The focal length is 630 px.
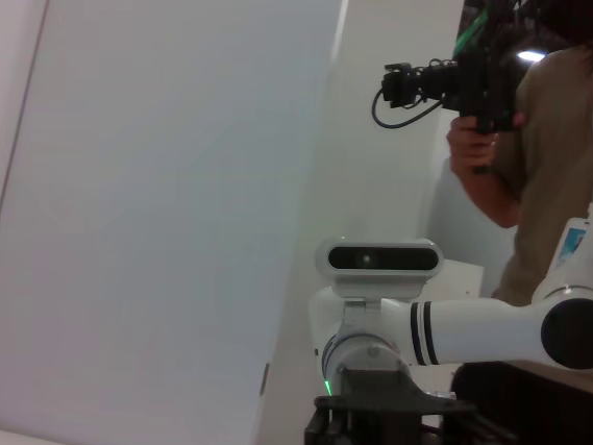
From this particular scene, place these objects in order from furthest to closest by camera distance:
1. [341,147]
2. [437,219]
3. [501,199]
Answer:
[437,219]
[341,147]
[501,199]

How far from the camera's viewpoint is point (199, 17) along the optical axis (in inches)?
34.33

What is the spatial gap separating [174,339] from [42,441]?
213 mm

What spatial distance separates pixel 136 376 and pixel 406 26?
158.8cm

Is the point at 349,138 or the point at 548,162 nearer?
the point at 548,162

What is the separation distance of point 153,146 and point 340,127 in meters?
1.16

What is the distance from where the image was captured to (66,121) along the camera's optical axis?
0.86 meters

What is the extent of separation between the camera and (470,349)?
0.58m

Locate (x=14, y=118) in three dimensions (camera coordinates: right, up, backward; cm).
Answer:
(-37.1, 13.7, -83.8)

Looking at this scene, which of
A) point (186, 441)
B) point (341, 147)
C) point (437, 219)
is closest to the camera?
point (186, 441)

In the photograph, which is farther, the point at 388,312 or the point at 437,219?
the point at 437,219

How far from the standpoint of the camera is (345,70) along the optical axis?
2.07 m

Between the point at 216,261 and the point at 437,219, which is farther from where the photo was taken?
the point at 437,219

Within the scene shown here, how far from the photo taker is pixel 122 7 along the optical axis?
2.848 ft

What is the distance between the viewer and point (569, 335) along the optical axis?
56.5 centimetres

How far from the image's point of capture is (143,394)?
85.1cm

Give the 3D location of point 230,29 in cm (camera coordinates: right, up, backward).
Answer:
(-9.0, 26.5, -87.3)

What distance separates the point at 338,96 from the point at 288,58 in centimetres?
120.4

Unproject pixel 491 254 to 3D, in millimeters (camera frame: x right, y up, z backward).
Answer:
(959, -159, -3147)

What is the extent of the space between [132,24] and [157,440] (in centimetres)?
56.1

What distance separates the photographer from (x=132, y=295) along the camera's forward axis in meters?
0.86

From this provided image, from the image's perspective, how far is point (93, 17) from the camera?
86.6 centimetres

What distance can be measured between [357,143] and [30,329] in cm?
129.2
